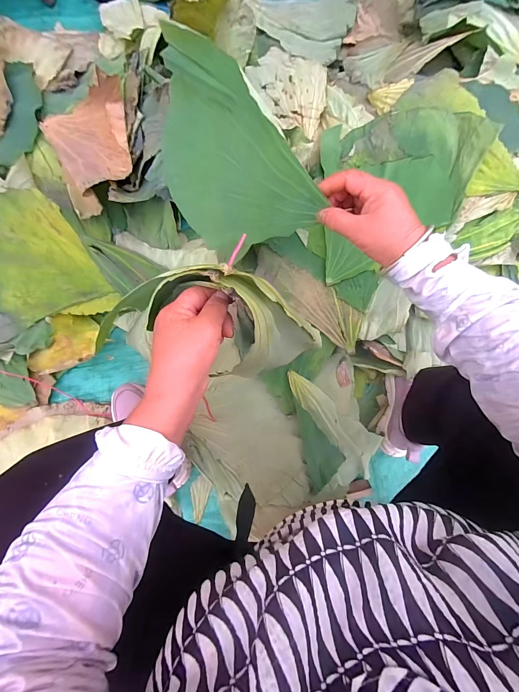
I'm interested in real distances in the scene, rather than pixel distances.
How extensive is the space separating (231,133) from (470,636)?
464 millimetres

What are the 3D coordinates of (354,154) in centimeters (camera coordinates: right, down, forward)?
(18.7, -37.8, 62.6)

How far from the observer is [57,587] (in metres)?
0.20

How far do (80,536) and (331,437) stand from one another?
52.8cm

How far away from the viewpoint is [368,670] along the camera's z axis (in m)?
0.16

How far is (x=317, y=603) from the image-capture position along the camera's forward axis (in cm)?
17.9

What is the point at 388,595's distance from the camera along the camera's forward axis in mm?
165

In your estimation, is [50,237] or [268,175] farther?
[50,237]

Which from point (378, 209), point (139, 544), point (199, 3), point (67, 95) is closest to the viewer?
point (139, 544)

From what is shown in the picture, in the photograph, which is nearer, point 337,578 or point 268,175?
point 337,578

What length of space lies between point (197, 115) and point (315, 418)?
54.4cm

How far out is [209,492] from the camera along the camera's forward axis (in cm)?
68.8

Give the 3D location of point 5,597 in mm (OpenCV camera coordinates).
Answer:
(-157, 156, 196)

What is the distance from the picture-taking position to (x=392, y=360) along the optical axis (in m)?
0.68

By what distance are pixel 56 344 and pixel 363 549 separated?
2.149ft

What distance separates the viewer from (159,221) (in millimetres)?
761

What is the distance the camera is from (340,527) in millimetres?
206

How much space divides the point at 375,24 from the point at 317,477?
1230mm

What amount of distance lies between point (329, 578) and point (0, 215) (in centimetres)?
79.0

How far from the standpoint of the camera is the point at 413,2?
0.84 m

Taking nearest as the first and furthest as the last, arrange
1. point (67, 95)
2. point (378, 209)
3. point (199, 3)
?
point (378, 209)
point (199, 3)
point (67, 95)

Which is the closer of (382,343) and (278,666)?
(278,666)

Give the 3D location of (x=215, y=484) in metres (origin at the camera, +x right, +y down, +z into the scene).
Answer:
(-0.092, 0.289, 0.659)
